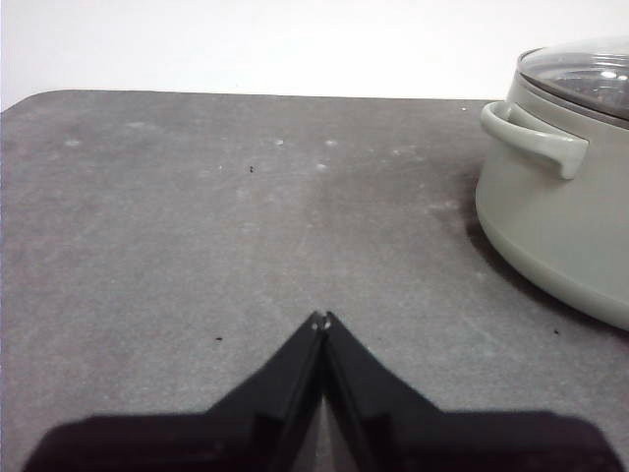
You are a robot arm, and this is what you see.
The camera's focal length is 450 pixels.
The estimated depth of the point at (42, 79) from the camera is 69 cm.
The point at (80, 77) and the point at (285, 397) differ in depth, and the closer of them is the point at (285, 397).
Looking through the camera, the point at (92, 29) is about 66 cm away.
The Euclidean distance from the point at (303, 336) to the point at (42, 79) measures 77 cm.
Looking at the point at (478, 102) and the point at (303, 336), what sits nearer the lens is the point at (303, 336).
